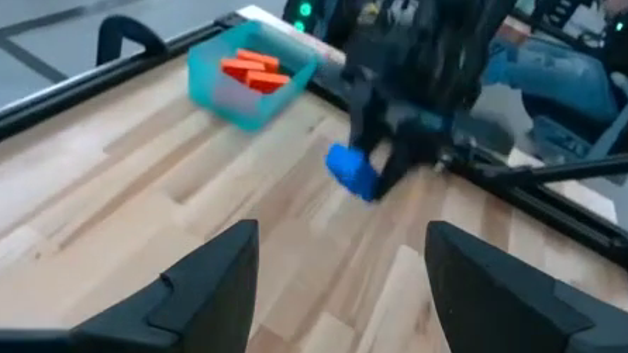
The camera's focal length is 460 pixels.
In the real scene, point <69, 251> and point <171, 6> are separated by 104 inches, point to point.
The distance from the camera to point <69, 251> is 16 inches.
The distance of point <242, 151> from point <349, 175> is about 9 inches.
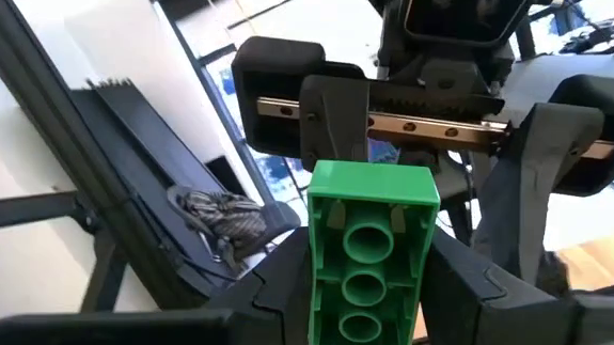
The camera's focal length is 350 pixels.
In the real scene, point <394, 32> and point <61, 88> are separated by 13 inches, point to point.
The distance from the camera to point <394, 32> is 6 inches.
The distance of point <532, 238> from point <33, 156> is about 119 inches.
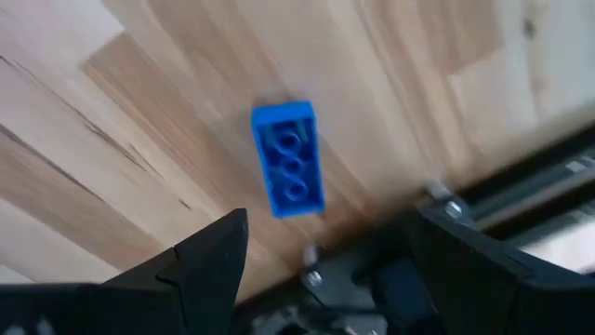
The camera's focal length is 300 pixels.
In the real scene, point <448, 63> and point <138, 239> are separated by 9 inches, point to point.
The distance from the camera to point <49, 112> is 6 inches.
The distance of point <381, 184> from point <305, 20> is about 5 inches.
